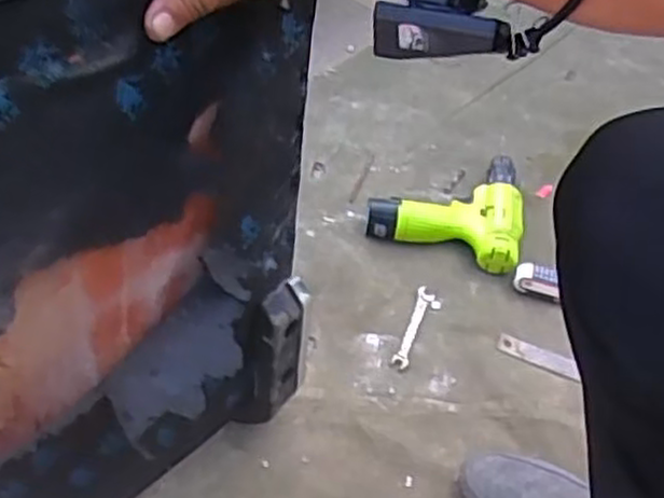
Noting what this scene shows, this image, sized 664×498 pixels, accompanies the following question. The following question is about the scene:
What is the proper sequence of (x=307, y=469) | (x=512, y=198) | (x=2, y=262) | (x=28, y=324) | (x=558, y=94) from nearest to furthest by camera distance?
(x=2, y=262) → (x=28, y=324) → (x=307, y=469) → (x=512, y=198) → (x=558, y=94)

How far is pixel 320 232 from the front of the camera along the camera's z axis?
0.966 m

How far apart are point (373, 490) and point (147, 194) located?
1.381 ft

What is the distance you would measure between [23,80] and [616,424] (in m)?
0.430

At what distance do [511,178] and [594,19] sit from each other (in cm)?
63.5

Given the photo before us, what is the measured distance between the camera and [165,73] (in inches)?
18.04

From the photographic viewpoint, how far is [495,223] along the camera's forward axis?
3.052 feet

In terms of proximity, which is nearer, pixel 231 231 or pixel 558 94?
pixel 231 231

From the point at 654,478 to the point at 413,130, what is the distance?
0.617 meters

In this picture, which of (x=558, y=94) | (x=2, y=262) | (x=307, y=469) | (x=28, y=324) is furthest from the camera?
(x=558, y=94)

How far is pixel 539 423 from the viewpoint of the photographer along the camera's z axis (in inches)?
32.38

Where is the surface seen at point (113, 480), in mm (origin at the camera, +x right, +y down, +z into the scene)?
(-170, 180, 626)

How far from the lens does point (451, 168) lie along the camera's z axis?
1056 millimetres

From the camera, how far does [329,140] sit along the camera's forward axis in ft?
3.506

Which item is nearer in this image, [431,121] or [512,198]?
[512,198]

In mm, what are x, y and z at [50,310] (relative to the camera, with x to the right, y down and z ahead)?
(-170, 37, 484)

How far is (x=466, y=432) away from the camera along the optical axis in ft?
2.665

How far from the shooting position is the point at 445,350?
881mm

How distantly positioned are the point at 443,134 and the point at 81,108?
724 mm

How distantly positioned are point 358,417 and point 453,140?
0.434 m

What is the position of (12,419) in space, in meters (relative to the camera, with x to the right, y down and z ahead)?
(-0.202, 0.108, 0.506)

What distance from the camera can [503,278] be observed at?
944 mm

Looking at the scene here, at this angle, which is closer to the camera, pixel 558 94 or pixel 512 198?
pixel 512 198
